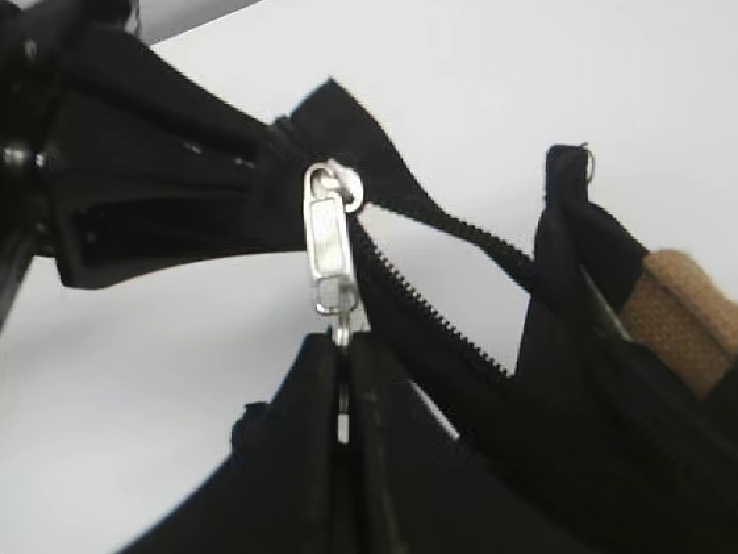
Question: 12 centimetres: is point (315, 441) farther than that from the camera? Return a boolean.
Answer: false

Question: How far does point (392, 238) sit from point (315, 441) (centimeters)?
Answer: approximately 28.5 centimetres

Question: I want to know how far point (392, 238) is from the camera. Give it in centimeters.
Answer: approximately 36.4 centimetres

